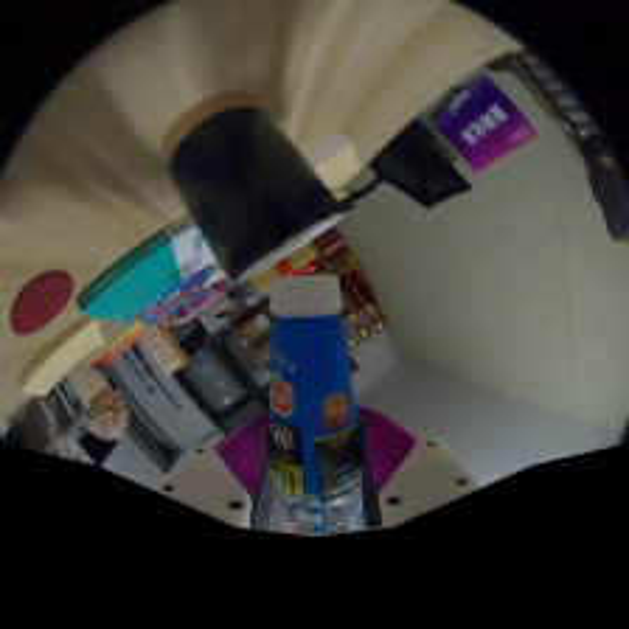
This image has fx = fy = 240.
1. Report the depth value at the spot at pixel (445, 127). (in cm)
98.8 cm.
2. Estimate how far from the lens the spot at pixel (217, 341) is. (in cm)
324.6 cm.
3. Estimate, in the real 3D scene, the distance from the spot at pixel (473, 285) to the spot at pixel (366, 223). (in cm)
134.0 cm.
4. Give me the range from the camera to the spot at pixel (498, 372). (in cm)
192.2 cm.
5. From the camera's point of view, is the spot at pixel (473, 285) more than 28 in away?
Yes.
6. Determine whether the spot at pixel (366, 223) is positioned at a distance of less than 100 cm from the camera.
No.
